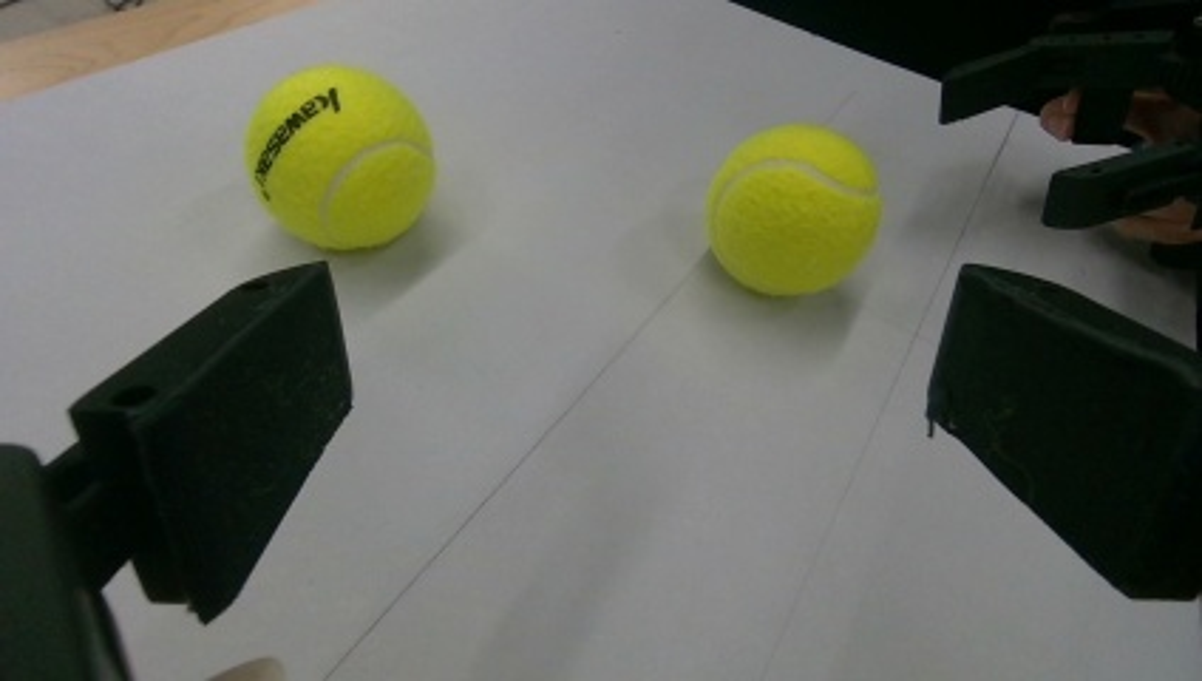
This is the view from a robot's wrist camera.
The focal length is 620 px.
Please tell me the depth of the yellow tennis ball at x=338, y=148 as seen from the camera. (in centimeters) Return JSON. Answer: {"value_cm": 20.2}
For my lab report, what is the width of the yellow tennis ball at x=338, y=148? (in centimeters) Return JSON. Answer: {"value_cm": 6.2}
